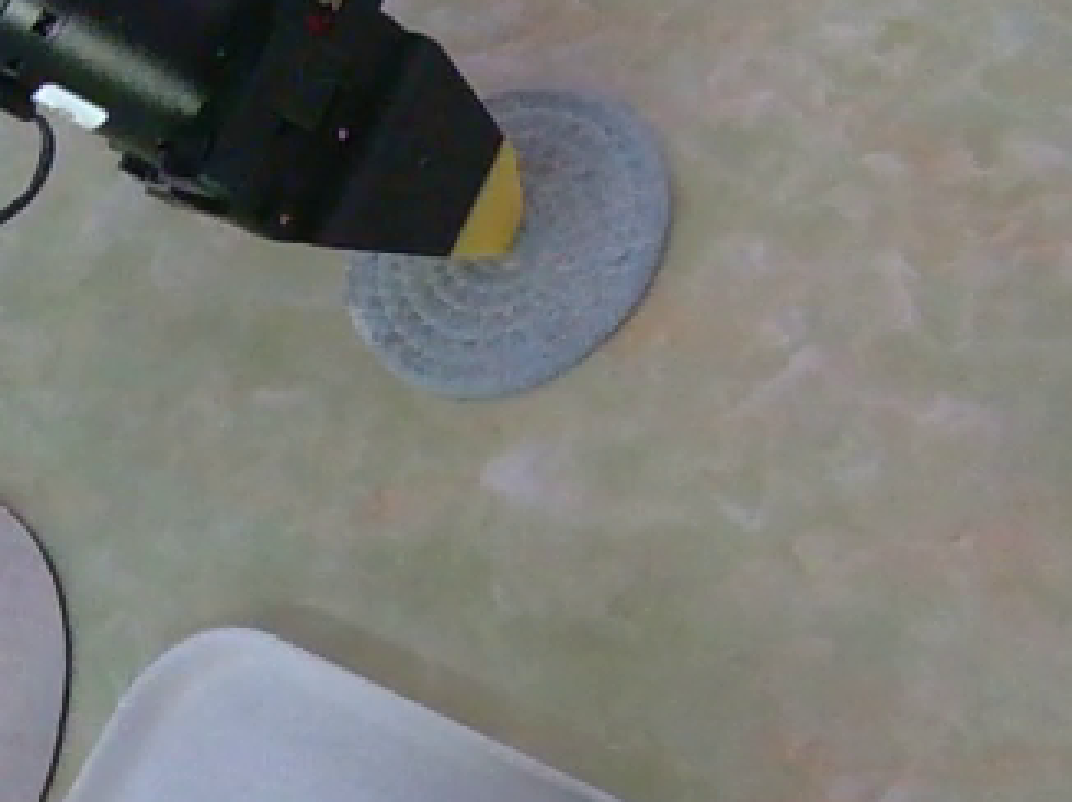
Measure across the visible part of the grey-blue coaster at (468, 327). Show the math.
True size: about 10.5 cm
Opposite edges: (410, 383), (639, 116)
Size in the image = sqrt((639 - 410)^2 + (383 - 116)^2) = 352 px
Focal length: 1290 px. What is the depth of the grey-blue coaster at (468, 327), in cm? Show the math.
Distance = focal length * true size / size in the image = 1290 * 10.5 / 352 = 38.5 cm
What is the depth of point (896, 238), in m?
0.34
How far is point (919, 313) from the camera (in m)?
0.33
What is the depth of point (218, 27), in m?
0.30
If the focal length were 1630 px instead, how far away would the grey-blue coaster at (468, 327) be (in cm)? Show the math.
Distance = focal length * true size / size in the image = 1630 * 10.5 / 352 = 48.6 cm
